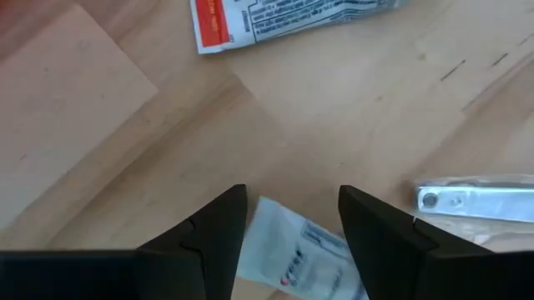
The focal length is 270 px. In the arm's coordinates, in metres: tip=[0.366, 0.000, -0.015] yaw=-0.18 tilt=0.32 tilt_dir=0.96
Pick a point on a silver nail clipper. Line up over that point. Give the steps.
Silver nail clipper: at (476, 200)
Going straight down, the gripper lands at: (294, 199)
Offset right in the picture ≈ 0.072 m
Offset up in the picture ≈ -0.001 m
Picture right, in the arm's axes = (cos(yaw), sin(yaw)) = (cos(-0.18), sin(-0.18)) = (0.984, -0.179)
Picture up, in the arm's axes = (-sin(yaw), cos(yaw)) = (0.179, 0.984)
Move = offset right × picture right + offset up × picture up = 0.072 × (0.984, -0.179) + (-0.001) × (0.179, 0.984) = (0.071, -0.014) m
Goal = tip + move = (0.366, 0.000) + (0.071, -0.014) = (0.437, -0.014) m
Length of the move = √(0.071² + (-0.014)²) = 0.072 m
Lined up to begin with (within 0.02 m)? 0.072 ≥ 0.02, so no
